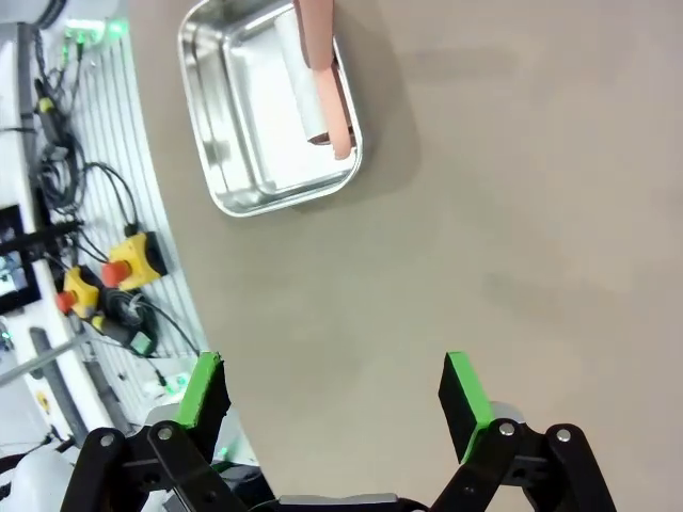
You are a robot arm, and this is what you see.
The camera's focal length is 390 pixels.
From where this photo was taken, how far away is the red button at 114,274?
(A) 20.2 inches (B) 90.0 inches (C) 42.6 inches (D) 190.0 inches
A
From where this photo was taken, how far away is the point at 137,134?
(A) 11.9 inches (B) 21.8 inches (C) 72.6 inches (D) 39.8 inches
B
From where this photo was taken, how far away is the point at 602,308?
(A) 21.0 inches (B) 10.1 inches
B
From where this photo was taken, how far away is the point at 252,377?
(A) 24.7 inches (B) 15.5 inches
B
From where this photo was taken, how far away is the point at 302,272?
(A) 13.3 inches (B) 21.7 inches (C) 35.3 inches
A
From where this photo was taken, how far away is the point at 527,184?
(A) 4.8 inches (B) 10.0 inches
B
